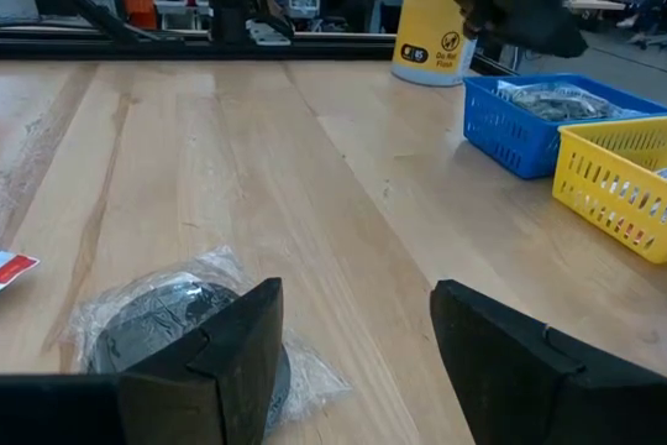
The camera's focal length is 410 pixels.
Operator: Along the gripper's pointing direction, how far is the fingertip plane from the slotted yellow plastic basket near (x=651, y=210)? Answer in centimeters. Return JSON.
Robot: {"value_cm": 14.4}
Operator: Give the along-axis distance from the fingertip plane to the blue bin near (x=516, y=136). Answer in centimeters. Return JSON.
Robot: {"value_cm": 24.9}
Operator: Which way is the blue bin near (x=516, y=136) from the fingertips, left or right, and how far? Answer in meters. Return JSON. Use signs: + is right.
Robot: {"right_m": 0.156}
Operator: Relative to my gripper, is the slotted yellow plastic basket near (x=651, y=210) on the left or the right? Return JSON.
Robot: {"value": "right"}
